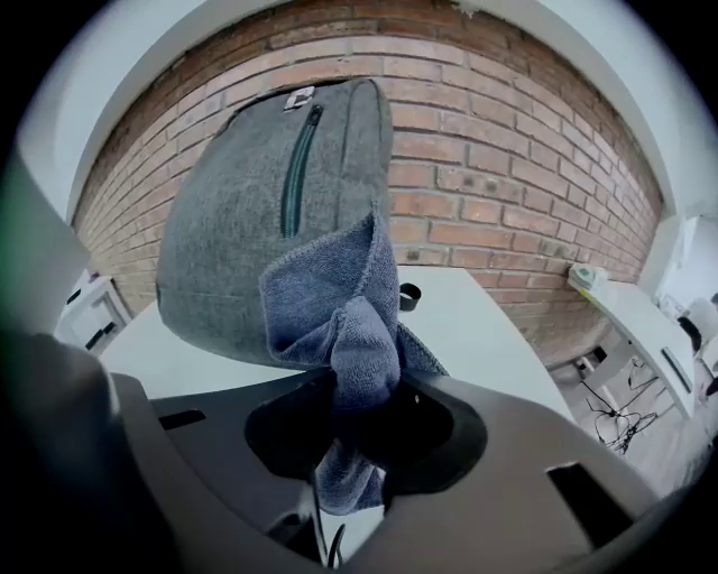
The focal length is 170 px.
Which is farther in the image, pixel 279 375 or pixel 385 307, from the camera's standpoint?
pixel 279 375

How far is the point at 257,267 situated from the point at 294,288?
0.033 meters

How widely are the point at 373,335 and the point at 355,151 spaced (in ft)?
0.505

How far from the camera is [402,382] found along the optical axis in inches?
3.11

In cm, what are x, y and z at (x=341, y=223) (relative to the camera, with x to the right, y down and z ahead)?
(-1.9, -4.7, 12.5)

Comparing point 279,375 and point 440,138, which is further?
point 440,138

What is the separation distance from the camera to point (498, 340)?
7.99 inches

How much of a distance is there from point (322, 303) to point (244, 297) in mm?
63

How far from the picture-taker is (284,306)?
104 millimetres

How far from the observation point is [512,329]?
218mm

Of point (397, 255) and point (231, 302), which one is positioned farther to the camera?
point (397, 255)

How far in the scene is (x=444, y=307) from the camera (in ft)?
0.884

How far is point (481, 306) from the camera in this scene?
10.59 inches

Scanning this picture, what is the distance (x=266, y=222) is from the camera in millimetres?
104

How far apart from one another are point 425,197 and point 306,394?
378 mm

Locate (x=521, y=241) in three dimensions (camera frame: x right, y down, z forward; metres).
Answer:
(0.409, -0.116, 0.352)

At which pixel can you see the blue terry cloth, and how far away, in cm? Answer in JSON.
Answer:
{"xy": [338, 303], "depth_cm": 10.5}

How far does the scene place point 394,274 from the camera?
0.103 metres
